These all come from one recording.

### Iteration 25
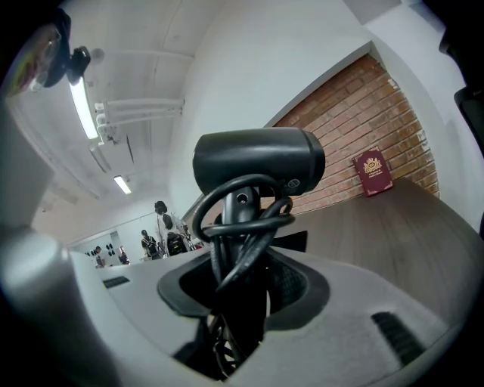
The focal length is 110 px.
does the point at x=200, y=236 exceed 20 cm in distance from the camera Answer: no

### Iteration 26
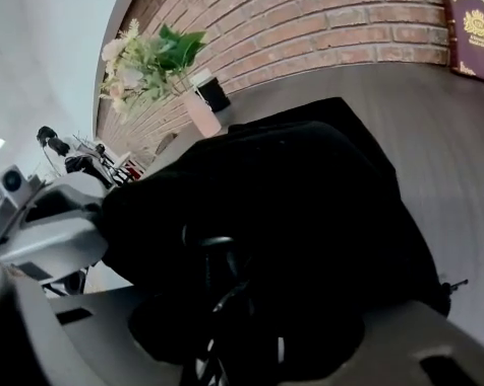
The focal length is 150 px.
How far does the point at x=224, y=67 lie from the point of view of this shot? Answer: 55 cm
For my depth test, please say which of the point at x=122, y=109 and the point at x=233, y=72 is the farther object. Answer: the point at x=233, y=72
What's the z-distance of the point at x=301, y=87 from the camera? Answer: 36 cm
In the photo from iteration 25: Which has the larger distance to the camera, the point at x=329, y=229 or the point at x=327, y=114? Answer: the point at x=327, y=114
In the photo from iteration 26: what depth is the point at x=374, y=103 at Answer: 19 cm
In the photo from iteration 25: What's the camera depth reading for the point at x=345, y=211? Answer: 47 cm
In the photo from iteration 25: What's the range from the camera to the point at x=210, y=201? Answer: 9 cm
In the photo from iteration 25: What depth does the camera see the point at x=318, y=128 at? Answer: 59 cm
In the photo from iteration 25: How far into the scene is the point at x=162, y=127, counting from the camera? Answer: 197 cm
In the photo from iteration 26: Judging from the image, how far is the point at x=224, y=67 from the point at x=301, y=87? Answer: 40 cm
